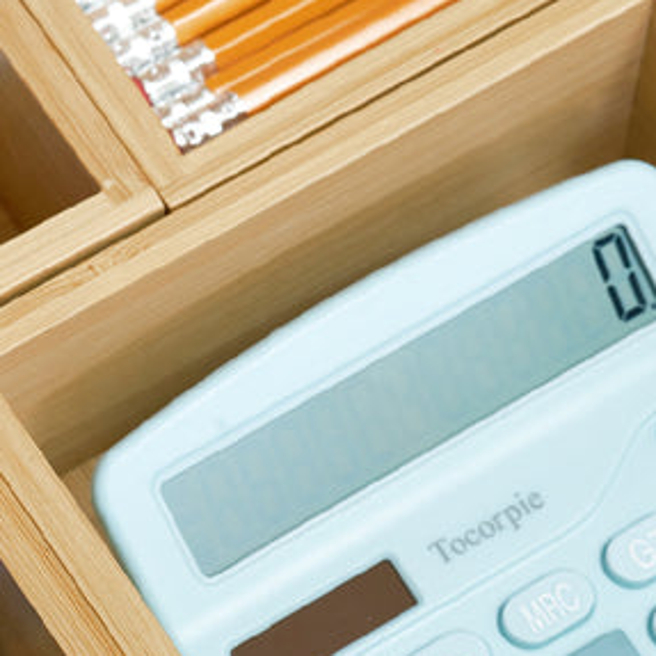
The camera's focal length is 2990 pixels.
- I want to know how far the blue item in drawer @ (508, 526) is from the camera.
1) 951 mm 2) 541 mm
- 2) 541 mm
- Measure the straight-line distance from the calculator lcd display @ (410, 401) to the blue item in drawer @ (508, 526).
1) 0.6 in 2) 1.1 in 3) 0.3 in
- 2) 1.1 in
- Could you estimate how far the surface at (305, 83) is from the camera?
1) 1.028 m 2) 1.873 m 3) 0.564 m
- 3) 0.564 m
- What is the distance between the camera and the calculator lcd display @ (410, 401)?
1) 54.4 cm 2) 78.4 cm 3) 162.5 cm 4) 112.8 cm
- 1) 54.4 cm
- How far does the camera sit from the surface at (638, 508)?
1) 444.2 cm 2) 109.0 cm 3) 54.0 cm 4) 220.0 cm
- 3) 54.0 cm
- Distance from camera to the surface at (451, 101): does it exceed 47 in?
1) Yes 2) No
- 2) No
